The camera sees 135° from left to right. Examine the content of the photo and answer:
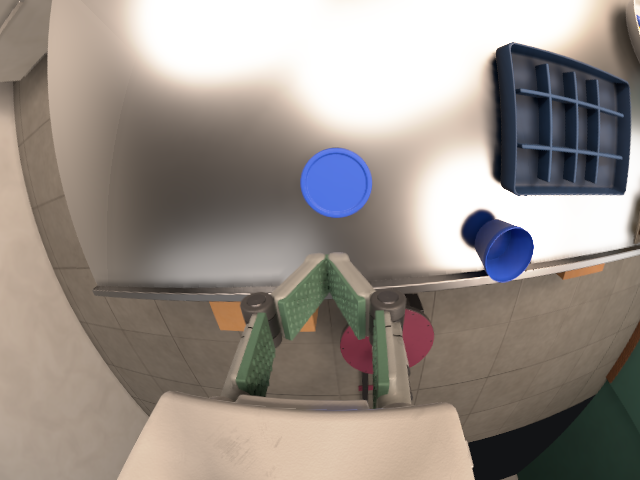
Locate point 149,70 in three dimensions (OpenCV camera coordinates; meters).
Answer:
(-0.224, -0.223, 0.258)

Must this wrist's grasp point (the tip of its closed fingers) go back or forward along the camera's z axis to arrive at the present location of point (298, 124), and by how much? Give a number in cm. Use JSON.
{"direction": "forward", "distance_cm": 12.5}

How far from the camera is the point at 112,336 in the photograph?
188.4 cm

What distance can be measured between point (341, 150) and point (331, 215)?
7.6 centimetres

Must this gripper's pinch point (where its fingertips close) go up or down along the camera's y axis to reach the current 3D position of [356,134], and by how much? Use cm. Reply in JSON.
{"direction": "up", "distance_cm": 13.8}

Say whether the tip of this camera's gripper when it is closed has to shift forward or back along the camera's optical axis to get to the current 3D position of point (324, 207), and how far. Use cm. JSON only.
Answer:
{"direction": "forward", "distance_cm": 15.4}

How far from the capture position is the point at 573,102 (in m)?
0.202

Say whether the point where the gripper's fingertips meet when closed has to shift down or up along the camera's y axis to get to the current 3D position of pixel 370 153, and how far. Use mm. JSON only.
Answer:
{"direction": "up", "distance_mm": 118}

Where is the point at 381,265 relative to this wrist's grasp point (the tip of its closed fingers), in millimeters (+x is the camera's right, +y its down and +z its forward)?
(75, 11, 186)

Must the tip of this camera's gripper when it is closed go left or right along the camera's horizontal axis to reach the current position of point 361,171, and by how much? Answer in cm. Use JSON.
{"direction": "right", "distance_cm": 4.1}

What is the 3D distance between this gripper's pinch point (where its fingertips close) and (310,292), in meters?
0.021

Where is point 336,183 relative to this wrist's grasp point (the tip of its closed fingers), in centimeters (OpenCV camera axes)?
(1.4, -8.5, 14.2)

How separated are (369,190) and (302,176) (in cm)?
7.6

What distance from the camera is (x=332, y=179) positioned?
29.7 centimetres

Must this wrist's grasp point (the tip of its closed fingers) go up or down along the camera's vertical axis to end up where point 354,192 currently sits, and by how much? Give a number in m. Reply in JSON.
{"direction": "up", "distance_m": 0.075}

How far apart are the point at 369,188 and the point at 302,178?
0.076m

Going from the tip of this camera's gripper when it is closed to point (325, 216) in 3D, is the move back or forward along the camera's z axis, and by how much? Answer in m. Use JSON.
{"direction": "forward", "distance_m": 0.166}

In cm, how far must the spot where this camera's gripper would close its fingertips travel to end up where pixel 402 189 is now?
18.9

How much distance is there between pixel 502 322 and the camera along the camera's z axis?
4.768 ft

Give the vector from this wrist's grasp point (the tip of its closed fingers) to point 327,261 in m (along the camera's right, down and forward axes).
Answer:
(0.000, -0.010, -0.004)
